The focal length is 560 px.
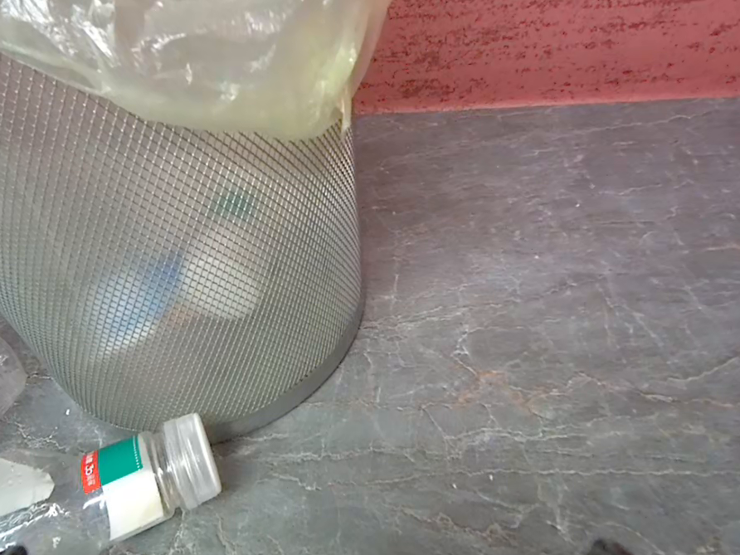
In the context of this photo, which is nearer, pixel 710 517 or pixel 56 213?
pixel 56 213

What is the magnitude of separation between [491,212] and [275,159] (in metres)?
0.238

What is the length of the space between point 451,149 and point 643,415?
10.38 inches

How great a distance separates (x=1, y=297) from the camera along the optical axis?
0.239m

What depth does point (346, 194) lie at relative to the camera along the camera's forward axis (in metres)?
0.296

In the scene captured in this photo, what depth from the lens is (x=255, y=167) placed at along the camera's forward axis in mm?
225

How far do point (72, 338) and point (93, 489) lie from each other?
65 millimetres

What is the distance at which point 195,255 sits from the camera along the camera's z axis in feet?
0.766

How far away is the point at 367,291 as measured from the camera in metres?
0.386

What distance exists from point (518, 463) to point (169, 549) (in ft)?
0.583

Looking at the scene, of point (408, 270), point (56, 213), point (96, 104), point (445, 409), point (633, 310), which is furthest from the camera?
point (408, 270)

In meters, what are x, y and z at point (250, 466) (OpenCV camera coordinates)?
(-0.067, 0.095, 0.299)

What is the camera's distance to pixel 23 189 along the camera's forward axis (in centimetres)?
19.0

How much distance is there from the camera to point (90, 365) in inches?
10.39

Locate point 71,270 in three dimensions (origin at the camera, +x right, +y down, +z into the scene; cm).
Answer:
(-12.6, -0.3, 22.0)

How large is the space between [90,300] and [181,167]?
0.247 ft

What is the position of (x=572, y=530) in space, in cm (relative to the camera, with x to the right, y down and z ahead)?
(8.8, 10.5, 26.8)

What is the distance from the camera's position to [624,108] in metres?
0.511

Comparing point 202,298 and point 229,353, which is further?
point 229,353

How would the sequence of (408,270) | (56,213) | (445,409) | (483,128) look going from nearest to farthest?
(56,213), (445,409), (408,270), (483,128)

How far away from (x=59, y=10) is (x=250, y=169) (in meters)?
0.098

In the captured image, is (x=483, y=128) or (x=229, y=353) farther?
(x=483, y=128)

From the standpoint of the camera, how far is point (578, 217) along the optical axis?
0.417m
